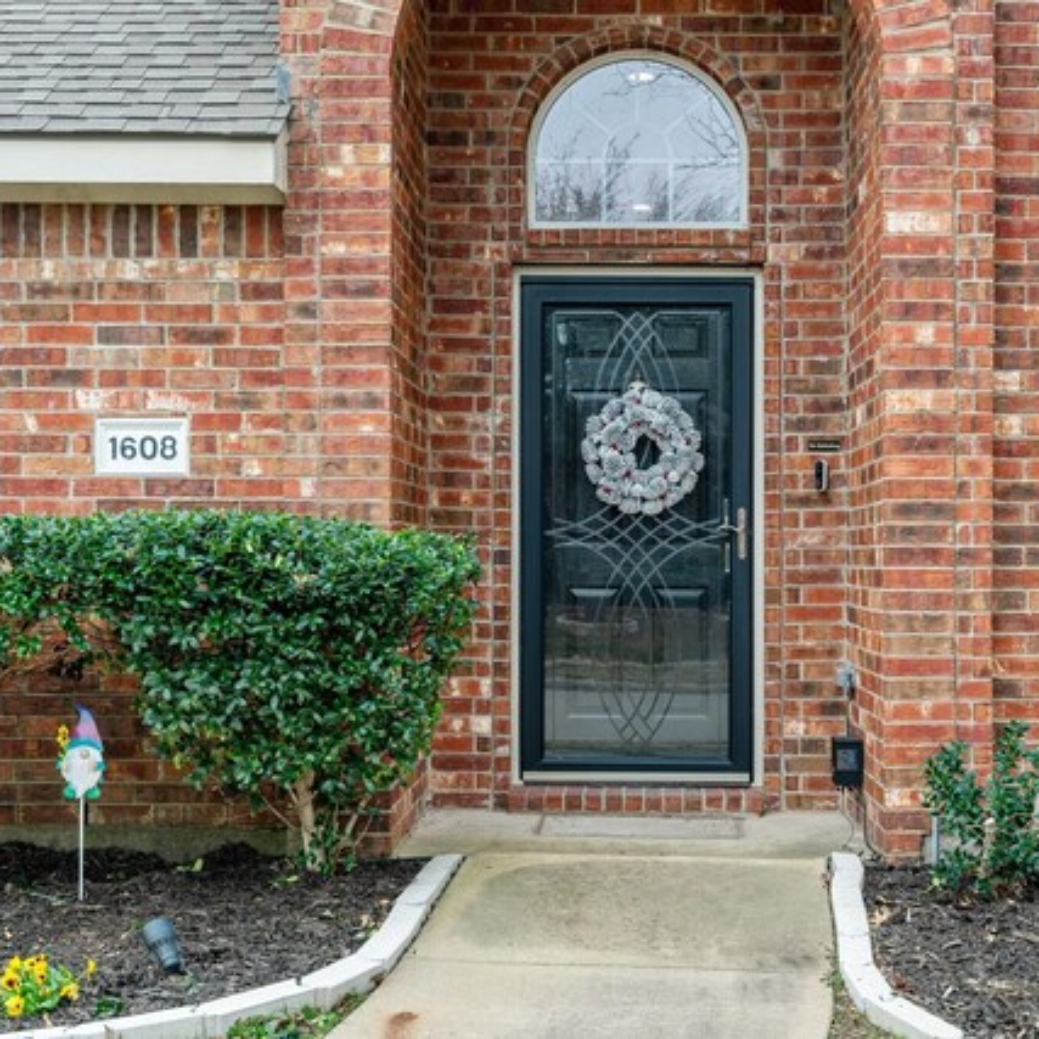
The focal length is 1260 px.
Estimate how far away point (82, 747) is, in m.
4.602
